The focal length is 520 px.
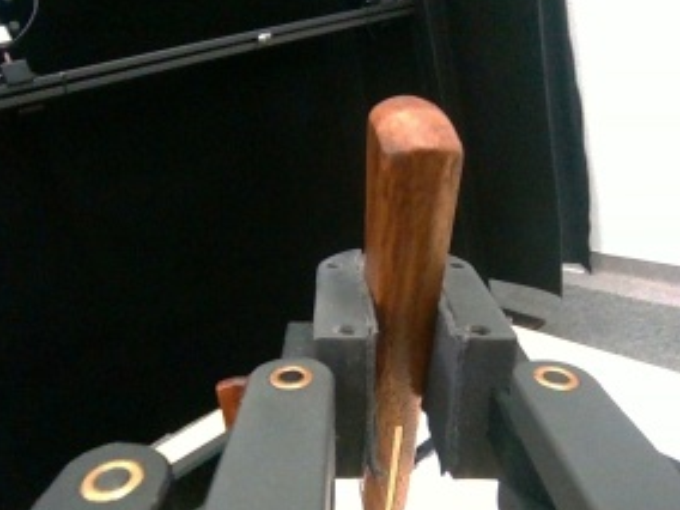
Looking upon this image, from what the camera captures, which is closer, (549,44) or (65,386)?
(65,386)

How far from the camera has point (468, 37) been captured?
143.8 cm

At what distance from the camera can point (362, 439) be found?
0.08m

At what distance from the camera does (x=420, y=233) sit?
0.08 meters

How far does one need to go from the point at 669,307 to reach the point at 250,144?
4.671 ft

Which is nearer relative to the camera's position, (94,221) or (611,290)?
(94,221)

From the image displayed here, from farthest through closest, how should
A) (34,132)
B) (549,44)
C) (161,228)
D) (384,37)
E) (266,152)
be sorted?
(549,44) → (384,37) → (266,152) → (161,228) → (34,132)

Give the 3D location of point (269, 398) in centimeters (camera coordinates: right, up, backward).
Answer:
(-0.9, -1.8, -6.6)

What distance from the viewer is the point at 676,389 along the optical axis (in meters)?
0.46

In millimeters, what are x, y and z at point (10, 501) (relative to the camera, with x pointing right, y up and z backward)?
(-691, -518, -1082)

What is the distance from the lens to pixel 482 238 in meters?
1.70

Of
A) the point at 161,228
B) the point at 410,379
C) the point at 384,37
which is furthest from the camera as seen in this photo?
the point at 384,37

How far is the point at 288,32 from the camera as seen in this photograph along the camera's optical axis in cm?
123.7

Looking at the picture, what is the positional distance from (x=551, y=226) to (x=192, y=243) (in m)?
0.99

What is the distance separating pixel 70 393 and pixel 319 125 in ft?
2.88

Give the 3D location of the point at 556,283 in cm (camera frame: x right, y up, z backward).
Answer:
(65.3, -8.7, -155.7)

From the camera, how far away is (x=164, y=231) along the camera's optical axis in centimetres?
119.4

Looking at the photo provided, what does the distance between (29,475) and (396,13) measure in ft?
4.59

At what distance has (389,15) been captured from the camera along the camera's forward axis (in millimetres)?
1376

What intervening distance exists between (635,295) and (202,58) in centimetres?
159.1

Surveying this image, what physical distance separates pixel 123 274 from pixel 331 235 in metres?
0.56

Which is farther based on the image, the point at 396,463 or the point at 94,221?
the point at 94,221

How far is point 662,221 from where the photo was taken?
5.714 ft
